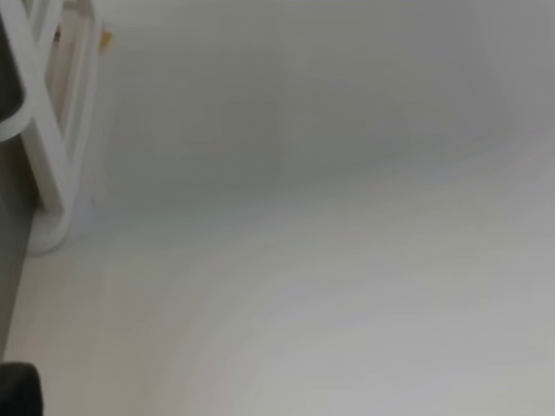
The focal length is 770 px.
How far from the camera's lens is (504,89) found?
0.540 meters

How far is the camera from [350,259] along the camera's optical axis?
0.450 metres

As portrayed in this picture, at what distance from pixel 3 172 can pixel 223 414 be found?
0.167m

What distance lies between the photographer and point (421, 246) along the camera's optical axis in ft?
1.502

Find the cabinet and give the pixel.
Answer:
(51, 69)

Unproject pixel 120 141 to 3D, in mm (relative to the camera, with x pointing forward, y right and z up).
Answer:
(497, -100, 43)

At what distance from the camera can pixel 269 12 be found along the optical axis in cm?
57.8

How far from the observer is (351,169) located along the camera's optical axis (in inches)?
19.32

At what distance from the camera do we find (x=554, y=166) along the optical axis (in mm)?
499

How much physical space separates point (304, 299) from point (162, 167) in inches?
4.97

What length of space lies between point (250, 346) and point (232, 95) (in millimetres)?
187

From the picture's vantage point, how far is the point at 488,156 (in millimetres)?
502

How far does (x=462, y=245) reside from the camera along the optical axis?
460mm

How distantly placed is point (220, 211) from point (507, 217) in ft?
0.573

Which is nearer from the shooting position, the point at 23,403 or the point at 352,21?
the point at 23,403

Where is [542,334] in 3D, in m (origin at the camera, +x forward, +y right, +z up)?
(0.426, 0.145, -0.069)

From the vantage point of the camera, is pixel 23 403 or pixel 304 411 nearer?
pixel 23 403

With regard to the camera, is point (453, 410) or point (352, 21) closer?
point (453, 410)
